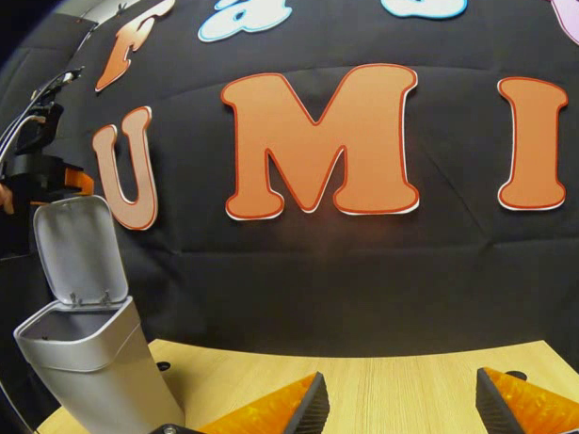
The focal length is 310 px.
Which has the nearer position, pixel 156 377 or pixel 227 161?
pixel 156 377

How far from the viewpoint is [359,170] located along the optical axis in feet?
1.620

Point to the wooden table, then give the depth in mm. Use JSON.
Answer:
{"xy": [397, 423], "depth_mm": 354}

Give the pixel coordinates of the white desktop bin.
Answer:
(91, 361)

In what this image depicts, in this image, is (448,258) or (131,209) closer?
(448,258)

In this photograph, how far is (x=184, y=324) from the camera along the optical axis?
698 mm

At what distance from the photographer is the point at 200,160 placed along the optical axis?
1.936ft

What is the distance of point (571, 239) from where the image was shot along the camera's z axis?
0.395 metres

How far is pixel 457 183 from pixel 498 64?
0.964ft

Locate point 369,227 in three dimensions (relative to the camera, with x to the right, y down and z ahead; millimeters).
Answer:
(138, 20, 509)

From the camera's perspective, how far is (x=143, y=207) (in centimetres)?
63.7

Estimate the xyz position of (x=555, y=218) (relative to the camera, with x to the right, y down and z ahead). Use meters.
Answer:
(0.487, -0.008, 0.402)

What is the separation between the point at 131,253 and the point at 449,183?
2.384 feet

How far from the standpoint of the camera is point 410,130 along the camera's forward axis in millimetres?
466

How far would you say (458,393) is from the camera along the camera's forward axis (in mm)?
384

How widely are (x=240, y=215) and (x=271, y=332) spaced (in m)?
0.295

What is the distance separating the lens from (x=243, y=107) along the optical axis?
551 mm

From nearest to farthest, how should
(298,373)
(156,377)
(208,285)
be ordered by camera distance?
(156,377) → (298,373) → (208,285)

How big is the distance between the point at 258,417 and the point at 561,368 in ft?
2.048
